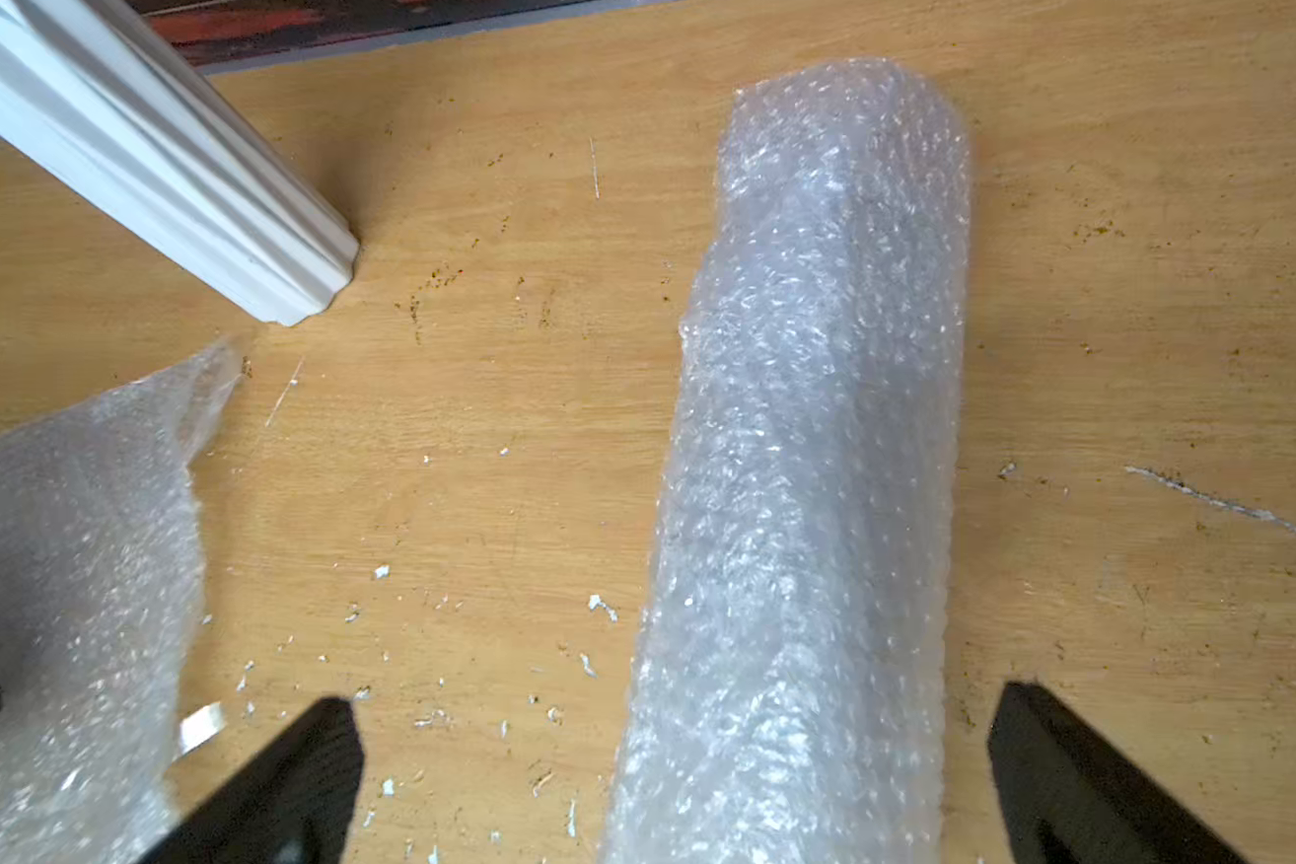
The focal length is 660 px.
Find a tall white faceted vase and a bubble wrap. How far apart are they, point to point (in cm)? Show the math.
Tall white faceted vase: pixel (5, 21), depth ≈ 26.5 cm
Bubble wrap: pixel (774, 822), depth ≈ 17.6 cm
Offset in the image plane ≈ 37.9 cm
Depth offset = 26.5 - 17.6 = 8.9 cm
Straight-line distance = √(offset in the image plane² + depth offset²) = √(37.9² + 8.9²) = 38.9 cm
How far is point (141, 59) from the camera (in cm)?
30.7
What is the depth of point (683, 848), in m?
0.18
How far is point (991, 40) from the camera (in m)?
0.40
